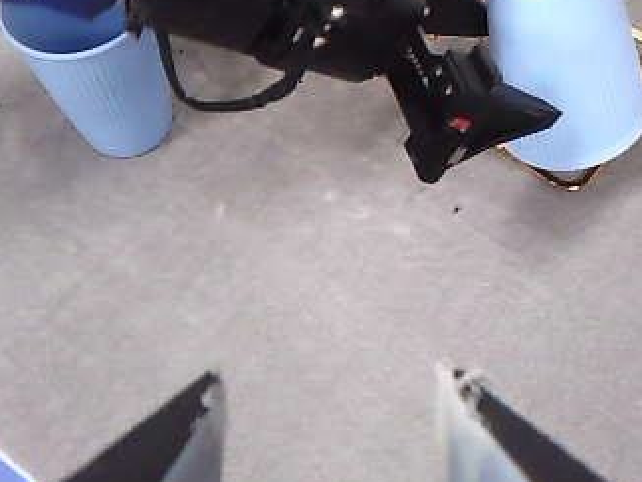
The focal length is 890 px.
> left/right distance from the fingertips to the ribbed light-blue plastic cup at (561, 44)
Right 0.100 m.
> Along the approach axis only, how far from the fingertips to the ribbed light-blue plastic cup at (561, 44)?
About 0.297 m.
